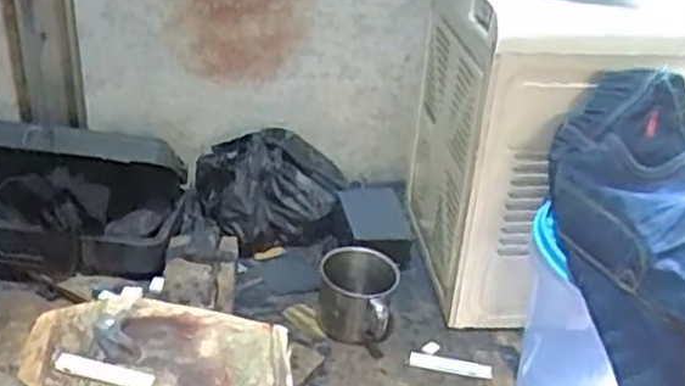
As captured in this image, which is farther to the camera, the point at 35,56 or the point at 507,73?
the point at 35,56

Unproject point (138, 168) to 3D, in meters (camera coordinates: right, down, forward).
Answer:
(-0.223, -0.027, 0.831)

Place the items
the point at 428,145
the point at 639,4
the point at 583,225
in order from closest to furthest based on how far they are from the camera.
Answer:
the point at 583,225 < the point at 639,4 < the point at 428,145

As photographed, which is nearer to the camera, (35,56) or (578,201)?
(578,201)

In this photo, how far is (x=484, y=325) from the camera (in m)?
0.88

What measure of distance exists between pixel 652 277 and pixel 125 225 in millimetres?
530

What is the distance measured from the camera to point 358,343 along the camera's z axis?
837 mm

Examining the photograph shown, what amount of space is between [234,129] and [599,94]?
1.675ft

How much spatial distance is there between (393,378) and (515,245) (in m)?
0.19

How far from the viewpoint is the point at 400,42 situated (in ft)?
3.49

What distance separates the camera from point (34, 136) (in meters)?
0.83

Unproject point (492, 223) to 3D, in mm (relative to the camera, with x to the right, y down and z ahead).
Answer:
(158, 32, 842)

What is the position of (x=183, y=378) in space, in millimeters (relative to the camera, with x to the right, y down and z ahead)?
(-143, 166, 688)

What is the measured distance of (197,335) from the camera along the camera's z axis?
0.73 m

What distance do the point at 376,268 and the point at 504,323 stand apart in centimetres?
15.0

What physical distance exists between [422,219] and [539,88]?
314 mm

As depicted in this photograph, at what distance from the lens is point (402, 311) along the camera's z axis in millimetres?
905

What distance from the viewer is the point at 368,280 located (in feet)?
2.86

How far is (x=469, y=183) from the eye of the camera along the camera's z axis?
0.83 m

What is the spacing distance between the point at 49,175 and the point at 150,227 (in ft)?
0.41

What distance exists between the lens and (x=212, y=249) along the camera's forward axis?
2.877ft

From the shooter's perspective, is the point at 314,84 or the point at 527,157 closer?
the point at 527,157

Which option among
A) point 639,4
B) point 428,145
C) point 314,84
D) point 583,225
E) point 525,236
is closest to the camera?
point 583,225
